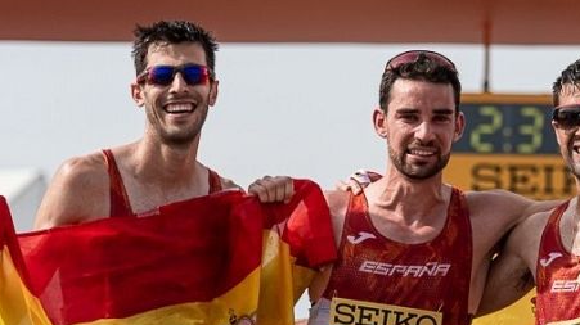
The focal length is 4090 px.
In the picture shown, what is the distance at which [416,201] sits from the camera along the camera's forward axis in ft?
50.4

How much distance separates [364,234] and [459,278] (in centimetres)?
40

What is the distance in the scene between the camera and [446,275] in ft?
49.8

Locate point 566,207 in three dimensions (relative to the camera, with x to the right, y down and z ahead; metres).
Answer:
(1.02, 0.17, 15.08)

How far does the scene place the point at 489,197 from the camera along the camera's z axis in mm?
15638

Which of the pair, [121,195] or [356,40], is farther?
[356,40]

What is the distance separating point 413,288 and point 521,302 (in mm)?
1671

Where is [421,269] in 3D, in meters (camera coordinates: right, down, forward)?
(0.49, 0.40, 15.16)

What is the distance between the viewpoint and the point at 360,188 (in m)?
15.7

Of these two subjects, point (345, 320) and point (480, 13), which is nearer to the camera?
point (345, 320)

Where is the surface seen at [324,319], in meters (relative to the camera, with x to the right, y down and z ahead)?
(0.13, 0.59, 15.32)

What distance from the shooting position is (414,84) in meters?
15.2

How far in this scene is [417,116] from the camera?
596 inches

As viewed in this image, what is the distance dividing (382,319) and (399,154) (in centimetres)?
61

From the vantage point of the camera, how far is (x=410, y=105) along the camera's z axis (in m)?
15.1

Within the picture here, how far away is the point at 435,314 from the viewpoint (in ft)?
49.8

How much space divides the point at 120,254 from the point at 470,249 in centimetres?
131

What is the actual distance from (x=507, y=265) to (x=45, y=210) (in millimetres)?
1753

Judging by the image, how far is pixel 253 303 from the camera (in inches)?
605

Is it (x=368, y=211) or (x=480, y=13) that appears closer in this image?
(x=368, y=211)

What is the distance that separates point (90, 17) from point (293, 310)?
22.4 ft
